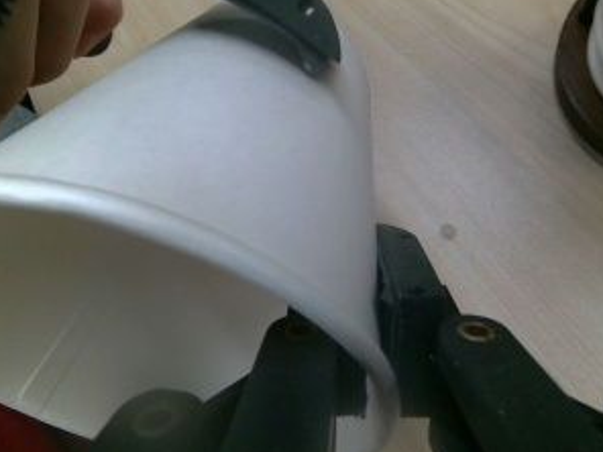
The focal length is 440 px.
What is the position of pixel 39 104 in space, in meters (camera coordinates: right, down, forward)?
(-0.169, -0.078, 0.296)

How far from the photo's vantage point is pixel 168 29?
10.80 inches

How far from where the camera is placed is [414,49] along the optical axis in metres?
0.20

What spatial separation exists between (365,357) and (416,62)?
16.9 centimetres

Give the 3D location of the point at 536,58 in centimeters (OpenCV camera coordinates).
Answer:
(9.9, -7.1, 18.1)

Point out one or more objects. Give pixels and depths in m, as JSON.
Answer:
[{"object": "rolled lip", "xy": [373, 343], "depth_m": 0.072}]

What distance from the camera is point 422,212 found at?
0.581 ft

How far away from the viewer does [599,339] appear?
140 millimetres

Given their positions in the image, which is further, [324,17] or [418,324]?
[324,17]

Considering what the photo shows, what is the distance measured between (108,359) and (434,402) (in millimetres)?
96

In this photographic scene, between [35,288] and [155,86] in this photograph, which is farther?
[35,288]

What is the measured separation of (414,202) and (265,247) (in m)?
0.13

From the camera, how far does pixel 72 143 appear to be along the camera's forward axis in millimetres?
66

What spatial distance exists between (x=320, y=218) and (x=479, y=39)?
16.4 centimetres

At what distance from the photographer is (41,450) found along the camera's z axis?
19.5 cm

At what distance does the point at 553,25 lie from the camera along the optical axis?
0.18 m

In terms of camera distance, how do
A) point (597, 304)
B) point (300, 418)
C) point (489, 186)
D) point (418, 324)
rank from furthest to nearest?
point (489, 186) > point (597, 304) > point (418, 324) > point (300, 418)

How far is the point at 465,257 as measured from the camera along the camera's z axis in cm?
16.5
